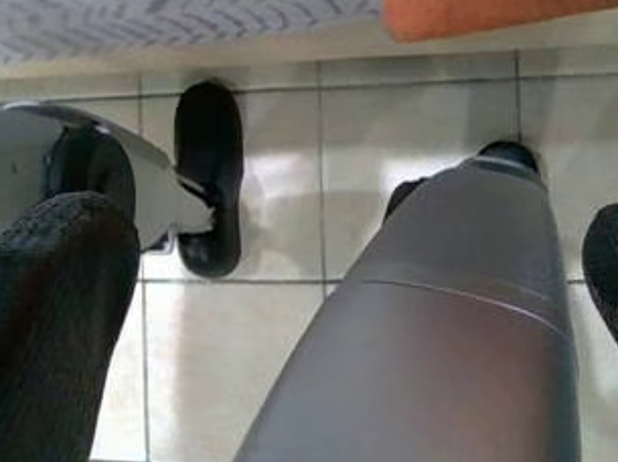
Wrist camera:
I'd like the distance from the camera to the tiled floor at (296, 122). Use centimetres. 75.6
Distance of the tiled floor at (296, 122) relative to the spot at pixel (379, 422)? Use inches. 23.8
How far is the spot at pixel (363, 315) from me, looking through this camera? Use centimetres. 20.9
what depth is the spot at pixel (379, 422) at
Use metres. 0.167
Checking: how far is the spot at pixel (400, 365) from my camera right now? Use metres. 0.184
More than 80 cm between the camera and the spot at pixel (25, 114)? No
